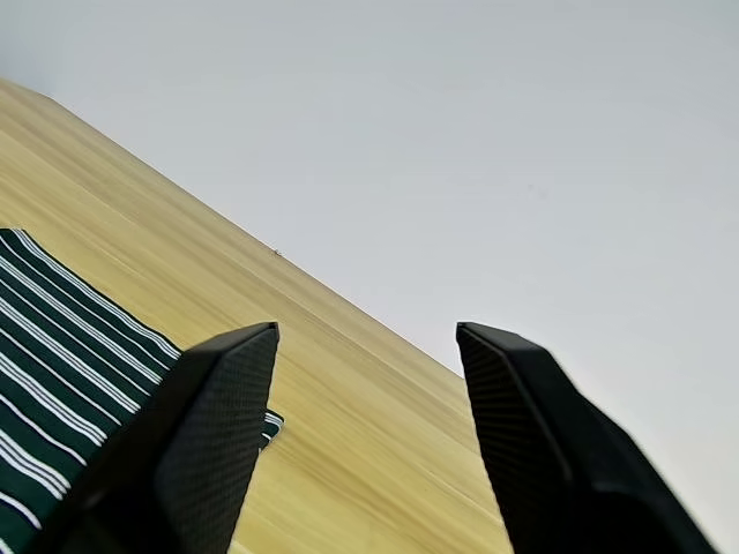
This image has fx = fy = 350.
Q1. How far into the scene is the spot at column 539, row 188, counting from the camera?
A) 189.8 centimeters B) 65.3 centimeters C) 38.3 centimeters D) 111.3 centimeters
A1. B

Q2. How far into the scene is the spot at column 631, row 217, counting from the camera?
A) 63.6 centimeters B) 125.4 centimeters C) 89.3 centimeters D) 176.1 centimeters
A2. A

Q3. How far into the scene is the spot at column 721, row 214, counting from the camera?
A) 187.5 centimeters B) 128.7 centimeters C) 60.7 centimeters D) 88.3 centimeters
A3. C

